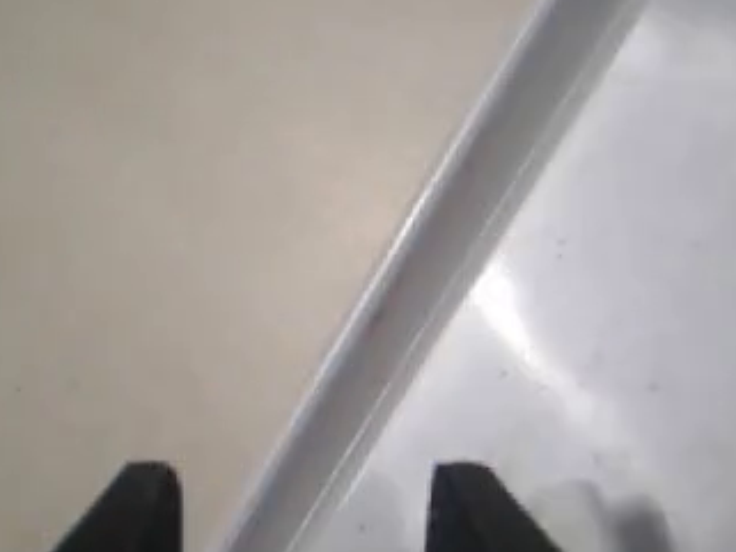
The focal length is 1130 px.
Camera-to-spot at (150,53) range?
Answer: Approximately 34.8 centimetres.
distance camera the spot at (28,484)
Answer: That's 34.3 centimetres.
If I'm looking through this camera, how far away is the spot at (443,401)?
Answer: Looks like 24.1 centimetres.
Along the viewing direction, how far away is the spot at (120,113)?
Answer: It's about 35.1 centimetres away.
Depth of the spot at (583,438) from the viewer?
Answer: Close to 21.7 centimetres.
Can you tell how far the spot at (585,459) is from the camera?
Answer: Estimated at 21.5 centimetres.
